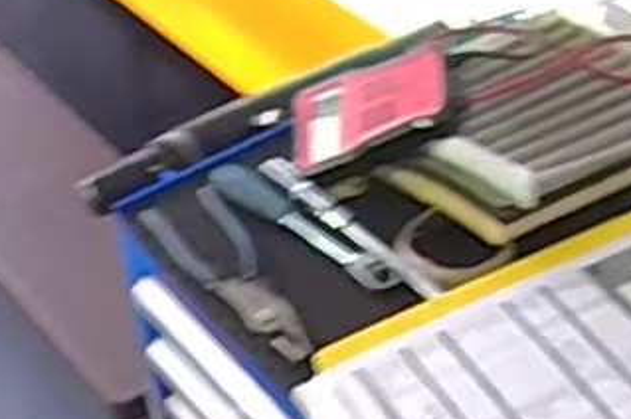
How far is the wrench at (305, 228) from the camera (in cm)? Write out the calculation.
Edge pixels: (215, 168), (395, 288)
Actual span across the line of sight ≈ 17.2 cm
Apparent span = sqrt((395 - 215)^2 + (288 - 168)^2) = 216 px
Focal length ≈ 1110 px
Depth = focal length * actual span / apparent span = 1110 * 17.2 / 216 = 88.4 cm
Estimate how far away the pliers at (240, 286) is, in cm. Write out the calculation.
Edge pixels: (159, 209), (295, 364)
Actual span across the line of sight ≈ 15.9 cm
Apparent span = sqrt((295 - 159)^2 + (364 - 209)^2) = 206 px
Depth = focal length * actual span / apparent span = 1110 * 15.9 / 206 = 85.7 cm
